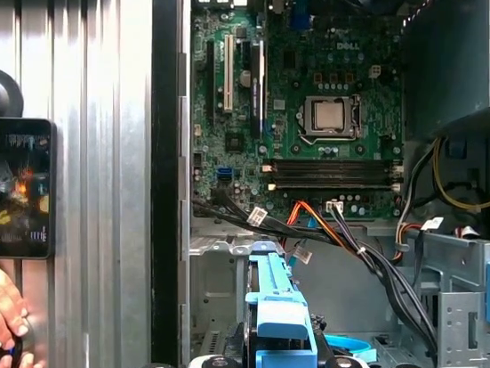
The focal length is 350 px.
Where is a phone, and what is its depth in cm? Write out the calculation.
Pixel: (19, 144)
Edge pixels: (18, 257), (21, 118)
Size in the image = sqrt((21 - 18)^2 + (257 - 118)^2) = 139 px
Physical size ≈ 16.3 cm
Depth = focal length * physical size / size in the image = 350 * 16.3 / 139 = 41.0 cm
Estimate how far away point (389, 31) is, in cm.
40.9
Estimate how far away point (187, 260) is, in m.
0.260
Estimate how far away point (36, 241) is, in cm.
41.2
